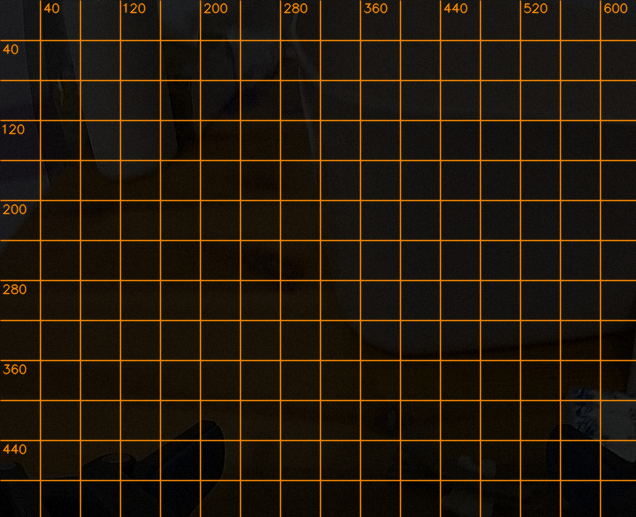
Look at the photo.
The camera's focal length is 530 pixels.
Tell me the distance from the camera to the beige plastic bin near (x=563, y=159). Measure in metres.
0.148
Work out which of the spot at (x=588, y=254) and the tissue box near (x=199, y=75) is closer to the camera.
spot at (x=588, y=254)
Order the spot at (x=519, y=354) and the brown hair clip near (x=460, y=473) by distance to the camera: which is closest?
brown hair clip near (x=460, y=473)
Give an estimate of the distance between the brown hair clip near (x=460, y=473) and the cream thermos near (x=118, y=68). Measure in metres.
0.313
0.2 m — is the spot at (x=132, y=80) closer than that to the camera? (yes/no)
no
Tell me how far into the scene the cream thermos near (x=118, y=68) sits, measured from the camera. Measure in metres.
0.319
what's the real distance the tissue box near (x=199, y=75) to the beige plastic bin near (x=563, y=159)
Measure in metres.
0.326
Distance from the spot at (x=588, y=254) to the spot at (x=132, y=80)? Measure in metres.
0.298
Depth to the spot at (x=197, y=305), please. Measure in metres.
0.262
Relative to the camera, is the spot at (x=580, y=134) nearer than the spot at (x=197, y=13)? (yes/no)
yes
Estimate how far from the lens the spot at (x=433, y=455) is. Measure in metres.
0.185
